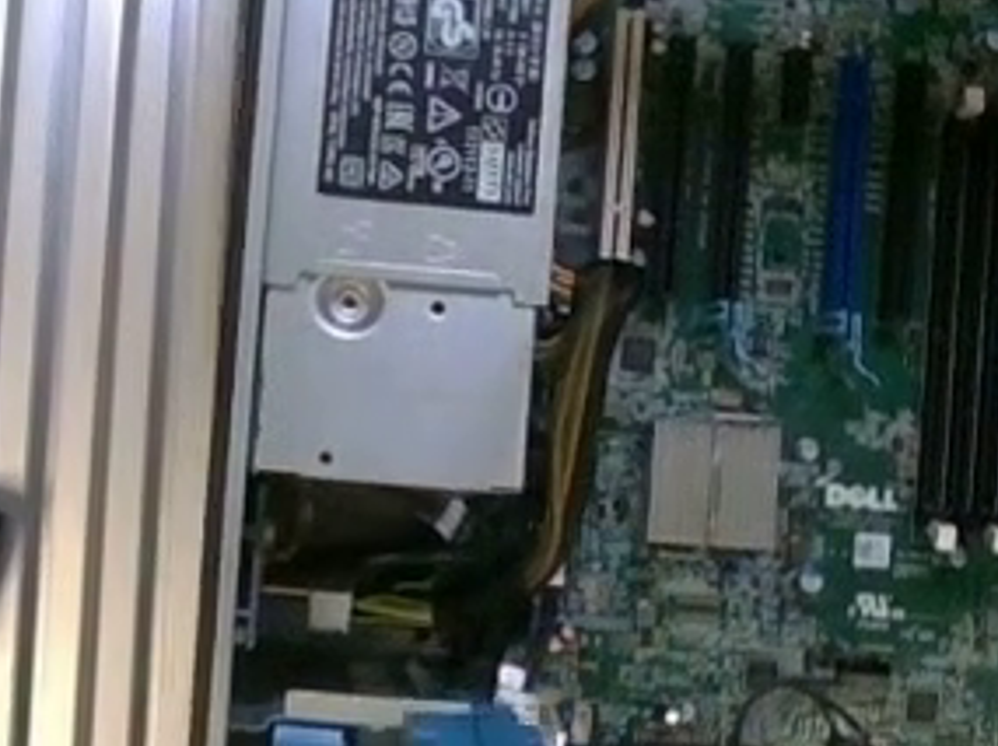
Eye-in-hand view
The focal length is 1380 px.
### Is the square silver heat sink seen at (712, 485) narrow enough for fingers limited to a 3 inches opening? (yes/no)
Yes.

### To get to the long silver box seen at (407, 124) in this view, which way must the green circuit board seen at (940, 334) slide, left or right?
Left.

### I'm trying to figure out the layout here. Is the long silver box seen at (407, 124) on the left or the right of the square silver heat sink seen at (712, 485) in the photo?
Left.

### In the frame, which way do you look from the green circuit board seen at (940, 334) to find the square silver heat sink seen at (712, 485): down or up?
Down.

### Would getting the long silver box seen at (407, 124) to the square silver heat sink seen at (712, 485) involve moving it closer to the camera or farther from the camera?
Farther.

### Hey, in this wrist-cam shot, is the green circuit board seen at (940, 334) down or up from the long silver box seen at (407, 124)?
Down.

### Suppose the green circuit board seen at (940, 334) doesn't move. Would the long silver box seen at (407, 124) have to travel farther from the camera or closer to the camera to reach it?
Farther.

